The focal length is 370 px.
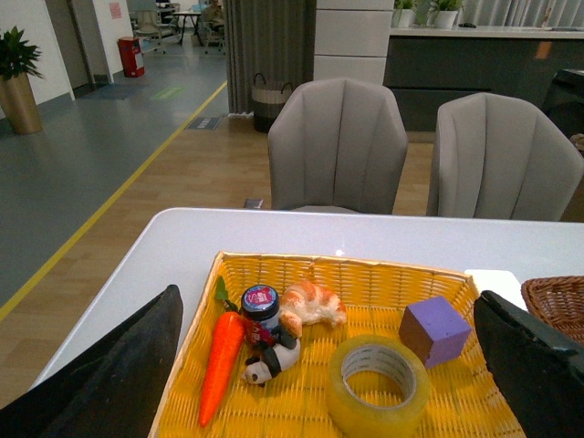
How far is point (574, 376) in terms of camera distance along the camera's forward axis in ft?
0.221

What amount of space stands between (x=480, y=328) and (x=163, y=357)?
0.083 metres

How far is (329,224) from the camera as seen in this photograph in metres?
0.780

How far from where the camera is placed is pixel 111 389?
0.068m

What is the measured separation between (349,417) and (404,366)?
8.7cm

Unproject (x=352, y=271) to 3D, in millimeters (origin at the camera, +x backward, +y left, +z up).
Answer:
(-534, -90, -70)

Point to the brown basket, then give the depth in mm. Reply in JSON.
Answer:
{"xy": [557, 306], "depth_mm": 509}

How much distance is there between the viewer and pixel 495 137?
0.965 m

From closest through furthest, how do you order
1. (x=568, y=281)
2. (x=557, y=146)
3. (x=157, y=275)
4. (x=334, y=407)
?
(x=334, y=407) < (x=568, y=281) < (x=157, y=275) < (x=557, y=146)

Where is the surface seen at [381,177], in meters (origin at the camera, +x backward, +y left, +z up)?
(-1.027, -0.255, 0.130)

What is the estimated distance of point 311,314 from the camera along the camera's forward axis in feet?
1.593

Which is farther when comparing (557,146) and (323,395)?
(557,146)

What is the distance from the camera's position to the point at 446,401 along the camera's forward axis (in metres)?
0.415

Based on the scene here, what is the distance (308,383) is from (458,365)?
0.628 feet

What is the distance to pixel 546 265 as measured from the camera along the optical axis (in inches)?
25.64

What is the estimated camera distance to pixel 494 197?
994 millimetres

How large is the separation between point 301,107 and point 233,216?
1.358 feet

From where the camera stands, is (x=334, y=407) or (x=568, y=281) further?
(x=568, y=281)
